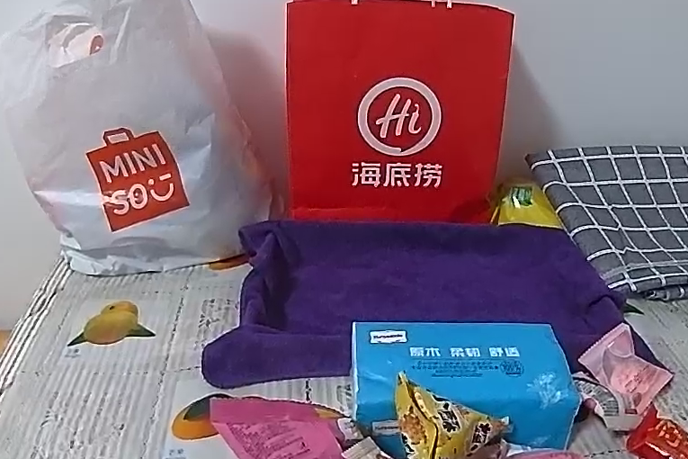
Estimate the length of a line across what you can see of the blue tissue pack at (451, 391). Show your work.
True size: about 15.2 cm
Edges: (354, 391), (576, 391)
Size in pixels = 576 - 354 = 222 px
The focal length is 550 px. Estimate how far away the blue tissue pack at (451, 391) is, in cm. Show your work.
Distance from the camera = focal length * true size / size in pixels = 550 * 15.2 / 222 = 37.7 cm
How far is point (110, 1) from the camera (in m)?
0.356
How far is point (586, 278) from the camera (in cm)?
54.3
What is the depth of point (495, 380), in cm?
36.9
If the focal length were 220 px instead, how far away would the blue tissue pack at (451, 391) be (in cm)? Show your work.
Distance from the camera = focal length * true size / size in pixels = 220 * 15.2 / 222 = 15.1 cm
